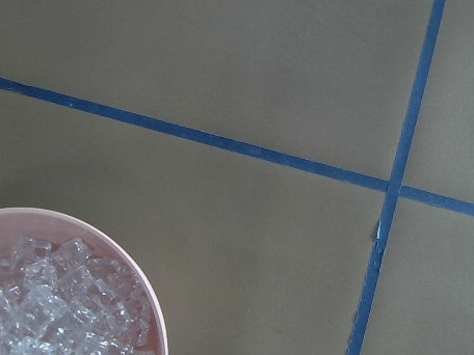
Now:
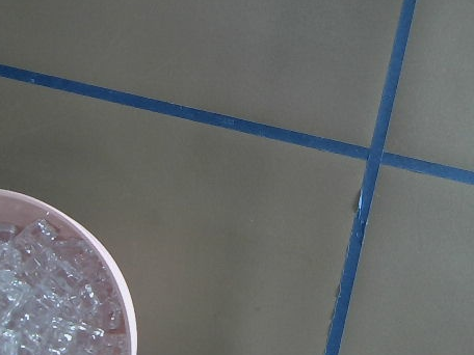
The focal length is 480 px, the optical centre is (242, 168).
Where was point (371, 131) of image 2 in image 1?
[390, 165]
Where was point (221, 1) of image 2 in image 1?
[252, 37]
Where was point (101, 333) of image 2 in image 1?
[130, 349]
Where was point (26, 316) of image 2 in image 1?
[60, 330]
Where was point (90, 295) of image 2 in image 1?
[122, 312]
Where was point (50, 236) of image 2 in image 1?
[85, 254]
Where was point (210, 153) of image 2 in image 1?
[237, 180]
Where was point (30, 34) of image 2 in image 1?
[70, 61]
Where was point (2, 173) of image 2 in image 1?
[38, 192]
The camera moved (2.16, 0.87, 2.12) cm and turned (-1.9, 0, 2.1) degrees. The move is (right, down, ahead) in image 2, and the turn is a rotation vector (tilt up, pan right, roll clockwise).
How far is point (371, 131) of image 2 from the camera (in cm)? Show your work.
Same point in image 1: (390, 165)
Lens distortion: small
Corrected for the turn = (390, 165) rotated by (1.9, 0, -2.1) degrees = (390, 144)
Shift in x = 390 − 371 = 19 px
Pixels from centre = 390 − 242 = 148 px
Depth = (focal length × move right − pixels from centre × move ahead) / shift = (480 × 2.16 − 148 × 2.12) / 19 = (1036.8 − 313.76) / 19 = 723.04 / 19 = 38.1 cm
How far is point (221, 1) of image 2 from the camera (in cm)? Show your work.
Same point in image 1: (252, 37)
Lens distortion: small
Corrected for the turn = (252, 37) rotated by (1.9, 0, -2.1) degrees = (247, 19)
Shift in x = 247 − 221 = 26 px
Pixels from centre = 247 − 242 = 5 px
Depth = (focal length × move right − pixels from centre × move ahead) / shift = (480 × 2.16 − 5 × 2.12) / 26 = (1036.8 − 10.6) / 26 = 1026.2 / 26 = 39.5 cm
